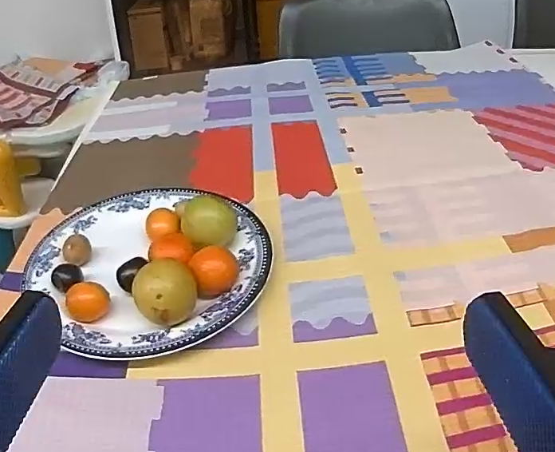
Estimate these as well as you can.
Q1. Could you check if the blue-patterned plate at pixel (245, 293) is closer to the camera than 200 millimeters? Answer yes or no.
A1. no

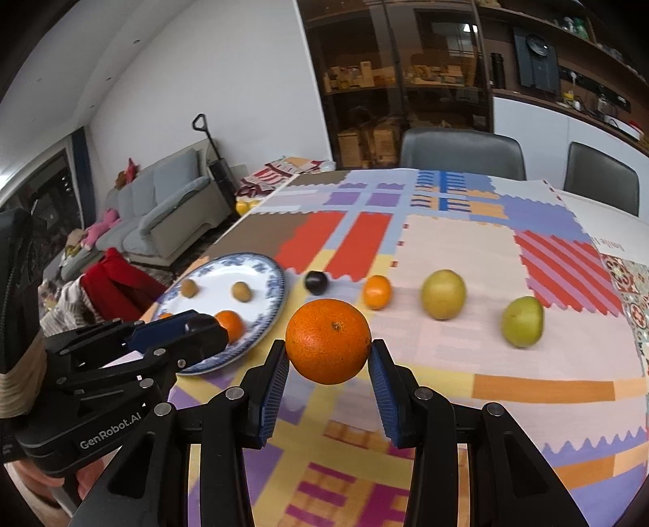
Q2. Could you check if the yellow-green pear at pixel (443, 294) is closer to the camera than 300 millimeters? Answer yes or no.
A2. yes

